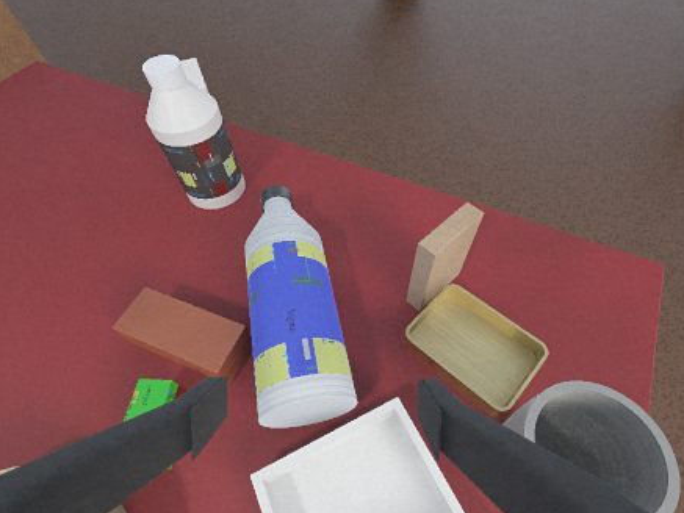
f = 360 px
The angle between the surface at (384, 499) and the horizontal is 0°.
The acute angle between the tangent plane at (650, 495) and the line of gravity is 0°.
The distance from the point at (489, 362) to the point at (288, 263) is 18cm.
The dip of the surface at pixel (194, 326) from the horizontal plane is 0°.
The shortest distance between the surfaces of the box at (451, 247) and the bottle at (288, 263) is 6cm.
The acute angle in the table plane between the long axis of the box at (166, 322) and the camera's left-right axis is 23°.
